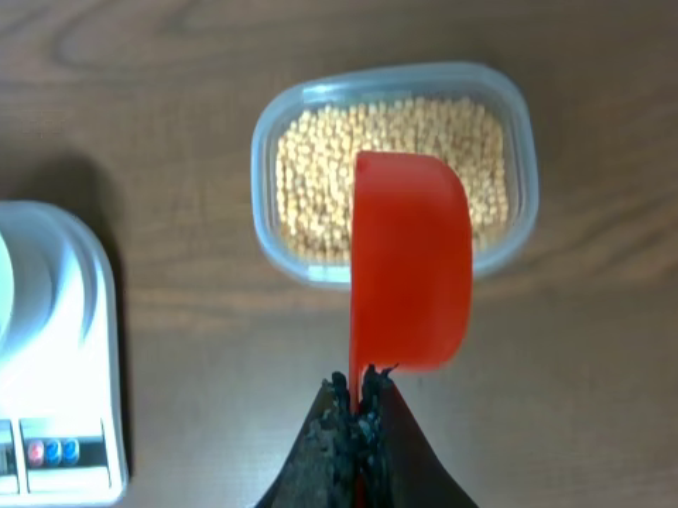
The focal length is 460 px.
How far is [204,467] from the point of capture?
13.13 inches

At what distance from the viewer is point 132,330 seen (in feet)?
1.153

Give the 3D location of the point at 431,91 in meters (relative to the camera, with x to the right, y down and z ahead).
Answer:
(0.055, -0.097, 0.271)

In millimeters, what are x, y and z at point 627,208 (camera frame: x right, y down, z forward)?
(197, -31, 307)

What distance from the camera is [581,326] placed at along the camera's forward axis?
0.303m

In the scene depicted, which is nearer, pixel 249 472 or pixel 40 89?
pixel 249 472

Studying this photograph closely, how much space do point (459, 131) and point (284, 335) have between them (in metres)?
0.183

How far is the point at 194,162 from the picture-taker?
357mm

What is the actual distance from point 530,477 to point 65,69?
47.4 centimetres

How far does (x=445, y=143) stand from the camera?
27.6cm

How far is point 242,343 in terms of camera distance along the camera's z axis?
0.337 metres

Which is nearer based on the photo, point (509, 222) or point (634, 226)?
point (509, 222)

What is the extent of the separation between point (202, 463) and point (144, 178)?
0.221 meters

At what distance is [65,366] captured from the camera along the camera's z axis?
1.076 ft

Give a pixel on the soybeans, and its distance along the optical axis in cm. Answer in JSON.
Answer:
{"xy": [307, 184], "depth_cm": 27.9}

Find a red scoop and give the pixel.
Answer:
(413, 261)

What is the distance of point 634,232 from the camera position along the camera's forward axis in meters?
0.305

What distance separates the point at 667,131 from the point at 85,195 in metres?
0.435
